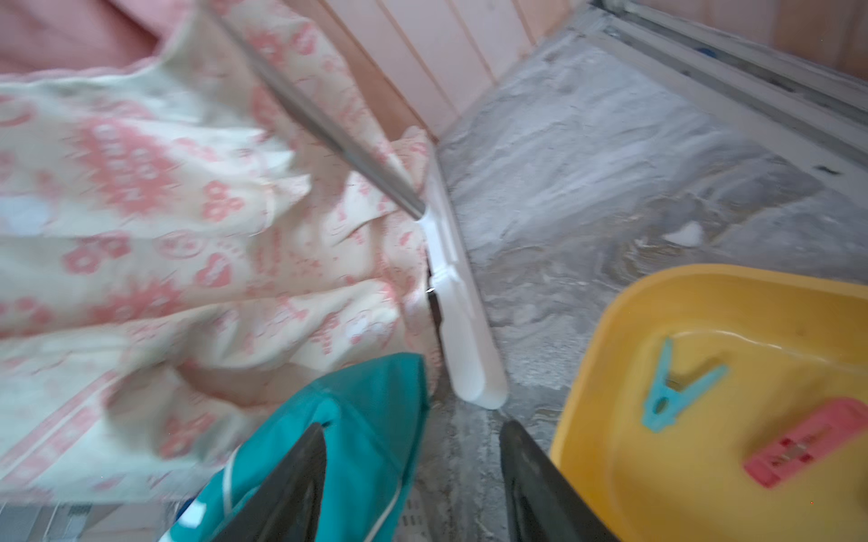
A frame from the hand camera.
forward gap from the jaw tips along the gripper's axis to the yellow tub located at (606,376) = 8.1 cm
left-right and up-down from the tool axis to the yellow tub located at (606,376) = 11.9 cm to the right / 5.5 cm down
